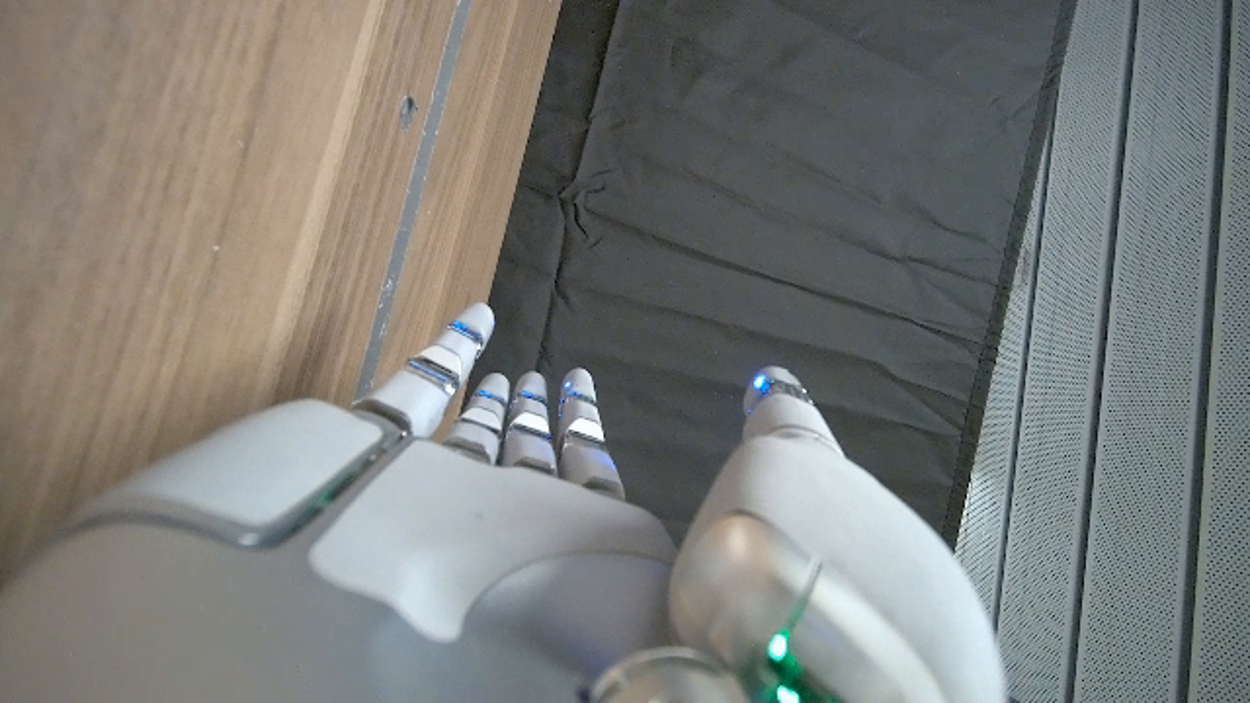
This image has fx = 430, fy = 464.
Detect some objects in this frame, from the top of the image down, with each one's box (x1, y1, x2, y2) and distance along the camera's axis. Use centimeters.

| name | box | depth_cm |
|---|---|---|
| black fabric sheet | [477, 0, 1066, 537] | 67.8 |
| gray perforated metal panel | [998, 0, 1133, 703] | 123.0 |
| brown wooden panel | [377, 0, 559, 379] | 34.1 |
| brown wooden panel | [277, 0, 457, 404] | 19.5 |
| gray perforated metal panel | [955, 145, 1049, 617] | 139.0 |

